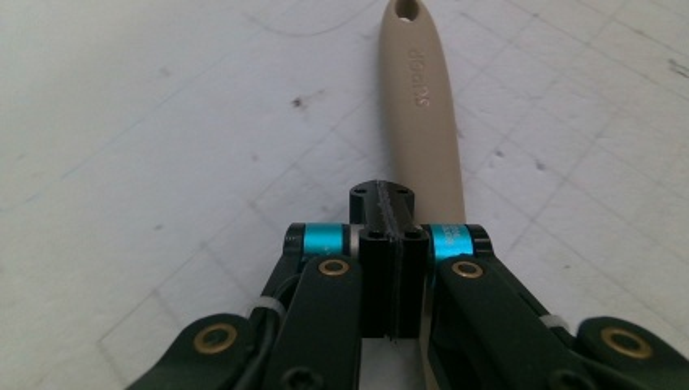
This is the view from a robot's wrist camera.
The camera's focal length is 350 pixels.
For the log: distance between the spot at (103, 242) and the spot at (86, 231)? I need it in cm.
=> roughly 0.8 cm
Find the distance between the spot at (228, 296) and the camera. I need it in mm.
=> roughly 108 mm
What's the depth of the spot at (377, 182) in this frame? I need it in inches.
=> roughly 3.7 in
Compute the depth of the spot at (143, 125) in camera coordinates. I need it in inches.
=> roughly 5.3 in
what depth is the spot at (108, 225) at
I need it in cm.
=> roughly 11.9 cm
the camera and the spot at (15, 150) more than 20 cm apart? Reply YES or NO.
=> NO
